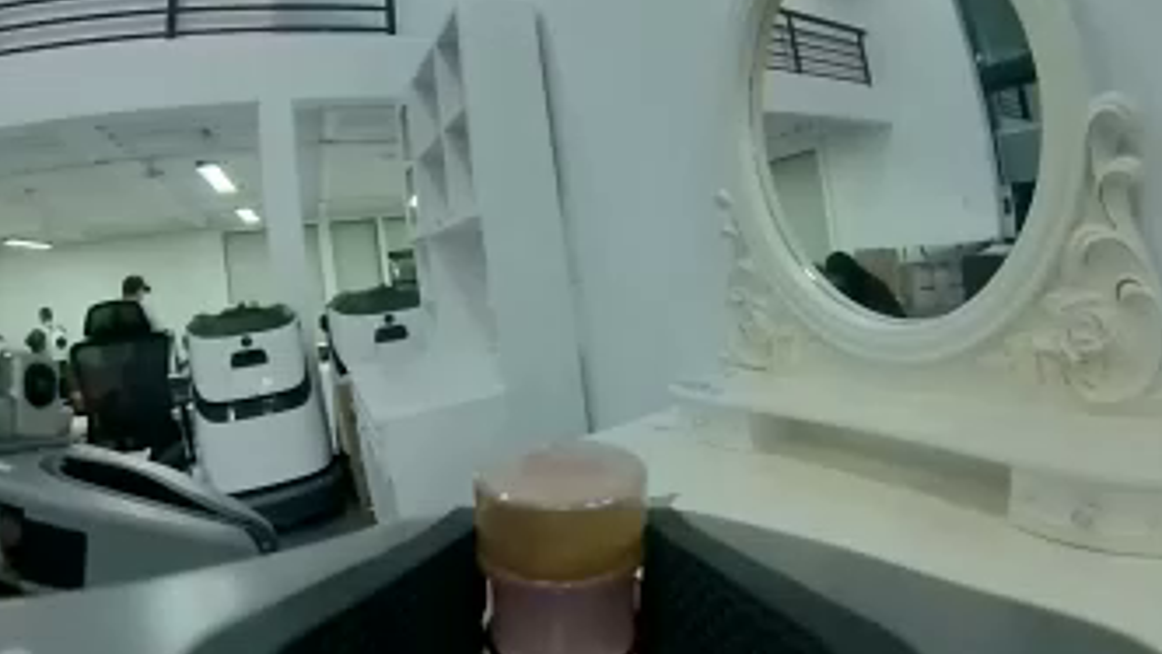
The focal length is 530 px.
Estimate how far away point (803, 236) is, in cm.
80.8
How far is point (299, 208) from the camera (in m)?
3.07
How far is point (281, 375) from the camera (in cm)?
226.4
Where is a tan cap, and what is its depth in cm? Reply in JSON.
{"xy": [565, 512], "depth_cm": 8.1}
